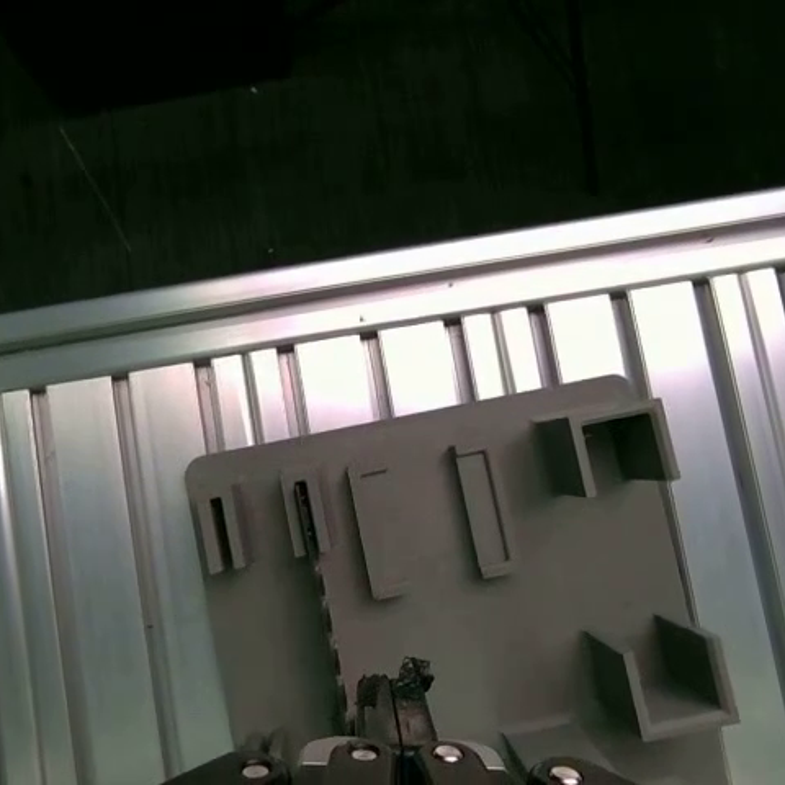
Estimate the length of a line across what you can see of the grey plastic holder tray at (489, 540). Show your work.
Actual span ≈ 21.1 cm
Edge pixels: (221, 667), (680, 577)
Span in pixels = √((680 - 221)² + (667 - 577)²) = 468 px
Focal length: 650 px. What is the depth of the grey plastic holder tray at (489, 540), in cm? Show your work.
Distance = focal length × actual span / span in pixels = 650 × 21.1 / 468 = 29.3 cm
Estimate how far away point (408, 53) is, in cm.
115.8
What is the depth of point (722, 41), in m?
1.15
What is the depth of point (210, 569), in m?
0.27
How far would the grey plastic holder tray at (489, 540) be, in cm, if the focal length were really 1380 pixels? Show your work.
Distance = focal length × actual span / span in pixels = 1380 × 21.1 / 468 = 62.2 cm
